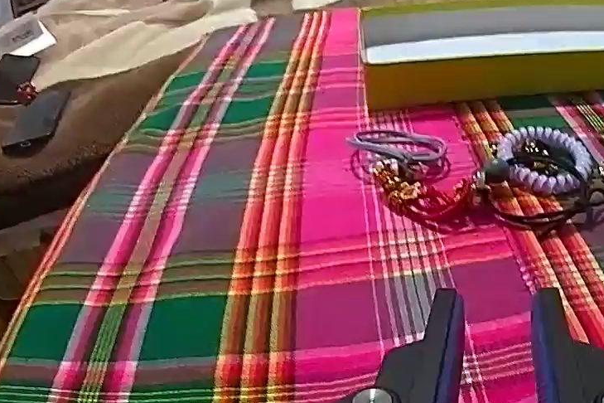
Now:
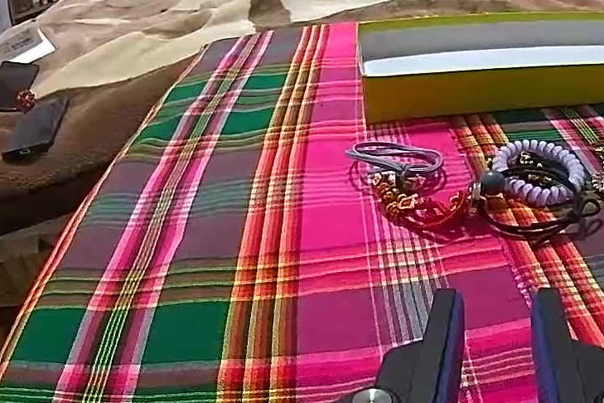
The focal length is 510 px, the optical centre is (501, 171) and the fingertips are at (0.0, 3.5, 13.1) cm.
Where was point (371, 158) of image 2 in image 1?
[373, 147]
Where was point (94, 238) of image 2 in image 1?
[92, 231]
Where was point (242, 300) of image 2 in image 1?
[241, 293]
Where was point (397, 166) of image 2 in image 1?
[399, 154]
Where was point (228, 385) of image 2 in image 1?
[226, 381]
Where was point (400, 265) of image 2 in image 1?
[402, 257]
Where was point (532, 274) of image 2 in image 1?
[538, 265]
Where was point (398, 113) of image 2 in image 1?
[400, 100]
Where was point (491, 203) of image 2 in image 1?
[495, 192]
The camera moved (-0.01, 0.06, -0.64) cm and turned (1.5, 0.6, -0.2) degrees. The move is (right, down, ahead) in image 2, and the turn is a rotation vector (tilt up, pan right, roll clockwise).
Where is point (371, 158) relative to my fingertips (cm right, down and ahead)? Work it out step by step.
Same point in image 1: (373, 147)
Lens distortion: small
Corrected for the turn = (373, 147) rotated by (-1.5, -0.6, 0.2) degrees = (367, 160)
Disparity in x = 367 − 371 = -4 px, too small to triangulate
Estimated depth ≈ 27.0 cm
Right of the camera ≈ -7.1 cm
Down from the camera ≈ -0.7 cm
Offset = (right, down, depth) − fingertips = (-7.1, -0.7, 27.0) − (0.0, 3.5, 13.1) = (-7.1, -4.2, 13.9) cm
Between the fingers? no
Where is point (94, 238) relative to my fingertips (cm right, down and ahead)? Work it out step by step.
Same point in image 1: (92, 231)
Lens distortion: noticeable, but triangulation still works here
Corrected for the turn = (92, 231) rotated by (-1.5, -0.6, 0.2) degrees = (81, 244)
Disparity in x = 81 − 94 = -13 px
Pixels from centre = 81 − 501 = -420 px
Depth = (focal length × move right − pixels from centre × move ahead) / disparity = (510 × (-0.01) − (-420) × (-0.64)) / (-13) = (-5.1 − 268.8) / (-13) = -273.9 / (-13) = 21.1 cm
Right of the camera ≈ -22.2 cm
Down from the camera ≈ 3.7 cm
Offset = (right, down, depth) − fingertips = (-22.2, 3.7, 21.1) − (0.0, 3.5, 13.1) = (-22.2, 0.2, 8.0) cm
Between the fingers? no
